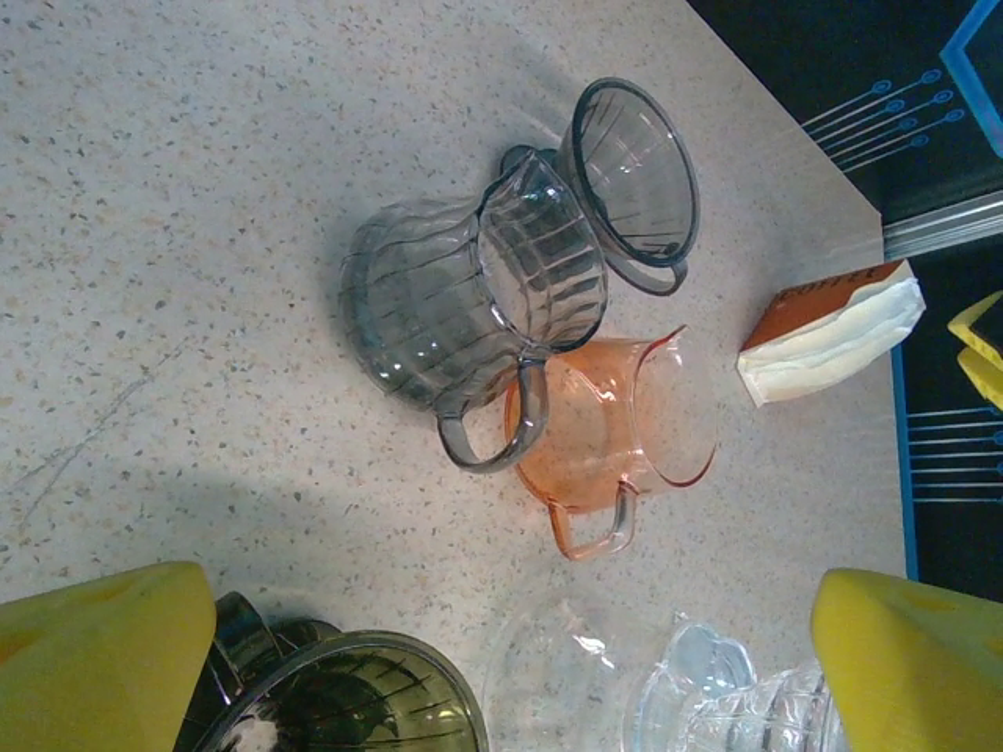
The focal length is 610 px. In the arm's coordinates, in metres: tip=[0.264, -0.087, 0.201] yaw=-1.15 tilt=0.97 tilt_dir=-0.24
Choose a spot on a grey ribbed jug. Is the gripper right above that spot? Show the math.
Grey ribbed jug: at (456, 300)
Where the gripper would land: (184, 551)
Offset right in the picture ≈ 0.070 m
Offset up in the picture ≈ 0.098 m
Picture right, in the arm's axes = (cos(yaw), sin(yaw)) = (cos(-1.15), sin(-1.15)) = (0.408, -0.913)
Picture up, in the arm's axes = (-sin(yaw), cos(yaw)) = (0.913, 0.408)
Move = offset right * picture right + offset up * picture up = 0.070 * (0.408, -0.913) + 0.098 * (0.913, 0.408) = (0.118, -0.024) m
Goal = tip + move = (0.264, -0.087) + (0.118, -0.024) = (0.382, -0.111) m
Length of the move = sqrt(0.118^2 + (-0.024)^2) = 0.120 m
Lined up (within 0.02 m)? 0.120 >= 0.02, so no
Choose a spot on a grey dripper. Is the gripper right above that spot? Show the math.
Grey dripper: at (635, 179)
Where the gripper would land: (184, 551)
Offset right in the picture ≈ 0.211 m
Offset up in the picture ≈ 0.214 m
Picture right, in the arm's axes = (cos(yaw), sin(yaw)) = (cos(-1.15), sin(-1.15)) = (0.408, -0.913)
Picture up, in the arm's axes = (-sin(yaw), cos(yaw)) = (0.913, 0.408)
Move = offset right * picture right + offset up * picture up = 0.211 * (0.408, -0.913) + 0.214 * (0.913, 0.408) = (0.281, -0.105) m
Goal = tip + move = (0.264, -0.087) + (0.281, -0.105) = (0.545, -0.192) m
Length of the move = sqrt(0.281^2 + (-0.105)^2) = 0.300 m
Lined up (within 0.02 m)? 0.300 >= 0.02, so no
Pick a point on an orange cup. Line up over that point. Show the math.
Orange cup: at (619, 441)
Where the gripper would land: (184, 551)
Offset right in the picture ≈ 0.167 m
Offset up in the picture ≈ 0.049 m
Picture right, in the arm's axes = (cos(yaw), sin(yaw)) = (cos(-1.15), sin(-1.15)) = (0.408, -0.913)
Picture up, in the arm's axes = (-sin(yaw), cos(yaw)) = (0.913, 0.408)
Move = offset right * picture right + offset up * picture up = 0.167 * (0.408, -0.913) + 0.049 * (0.913, 0.408) = (0.113, -0.132) m
Goal = tip + move = (0.264, -0.087) + (0.113, -0.132) = (0.377, -0.219) m
Length of the move = sqrt(0.113^2 + (-0.132)^2) = 0.174 m
Lined up before the move (within 0.02 m)? 0.174 >= 0.02, so no
